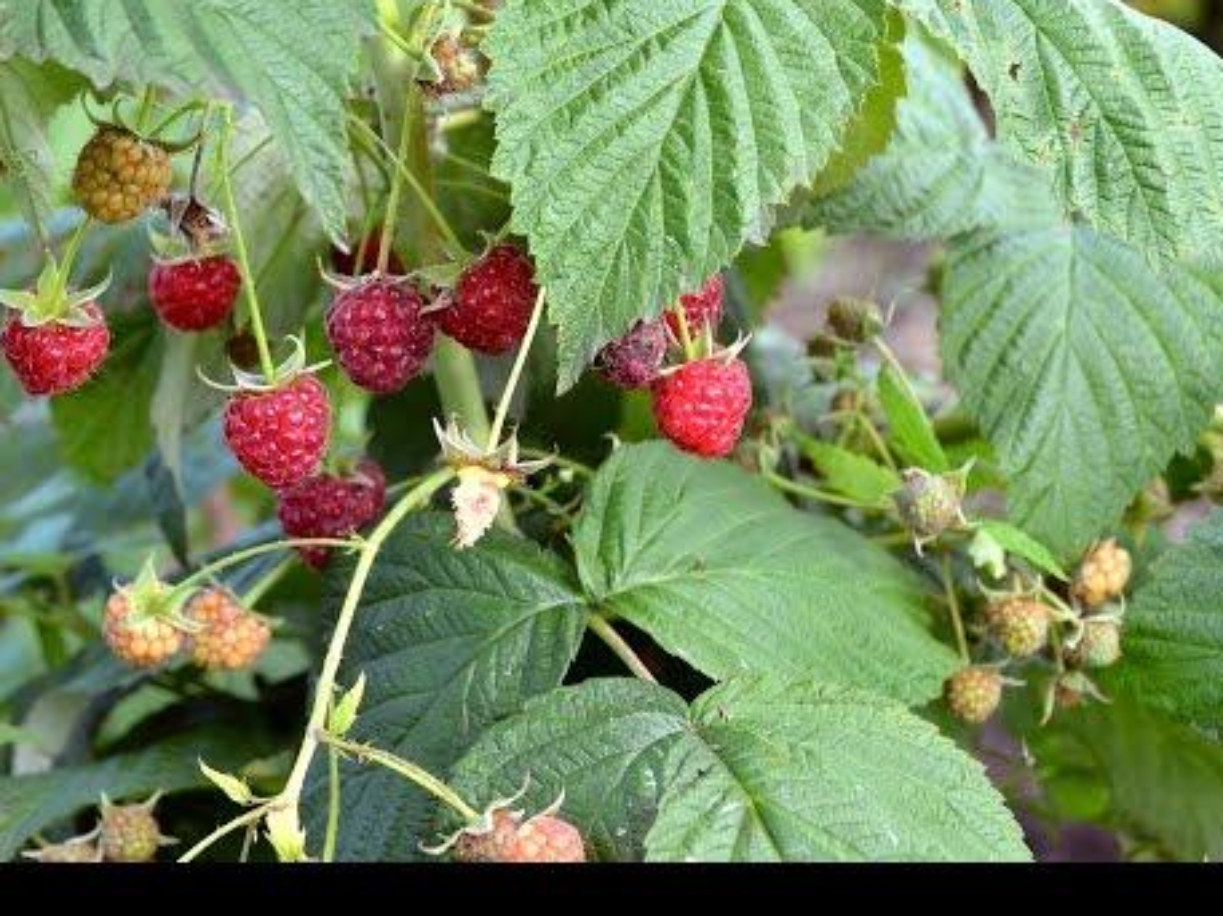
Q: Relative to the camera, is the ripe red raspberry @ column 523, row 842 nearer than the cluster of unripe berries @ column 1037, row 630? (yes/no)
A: Yes.
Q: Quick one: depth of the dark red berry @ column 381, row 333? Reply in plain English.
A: The image puts the dark red berry @ column 381, row 333 at a depth of 0.611 metres.
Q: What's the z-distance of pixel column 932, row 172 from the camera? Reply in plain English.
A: From the lens, pixel column 932, row 172 is about 0.739 metres away.
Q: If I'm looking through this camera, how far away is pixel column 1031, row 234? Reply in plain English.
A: In this image, the depth of pixel column 1031, row 234 is roughly 0.735 metres.
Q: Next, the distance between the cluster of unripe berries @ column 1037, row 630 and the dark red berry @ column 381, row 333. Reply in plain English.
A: A straight line from the cluster of unripe berries @ column 1037, row 630 to the dark red berry @ column 381, row 333 would be 0.155 metres long.
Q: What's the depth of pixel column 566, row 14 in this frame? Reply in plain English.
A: Along the camera's viewing axis, pixel column 566, row 14 is 0.608 metres out.
